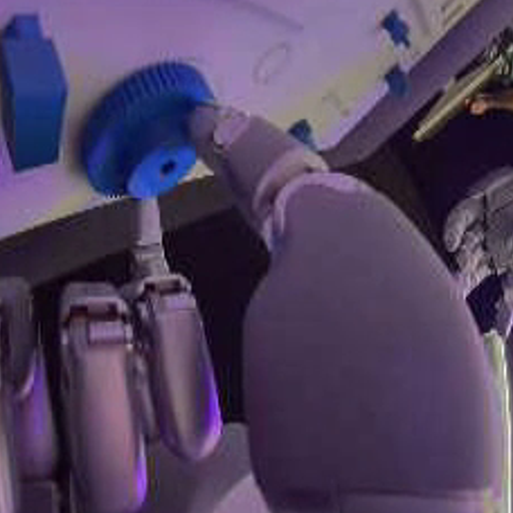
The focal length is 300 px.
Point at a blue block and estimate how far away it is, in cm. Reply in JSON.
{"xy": [32, 88], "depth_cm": 5.0}
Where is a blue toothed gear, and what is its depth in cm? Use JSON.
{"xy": [142, 129], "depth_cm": 10.5}
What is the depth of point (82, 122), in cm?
10.0
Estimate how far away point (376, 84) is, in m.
0.26
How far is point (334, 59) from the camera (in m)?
0.17
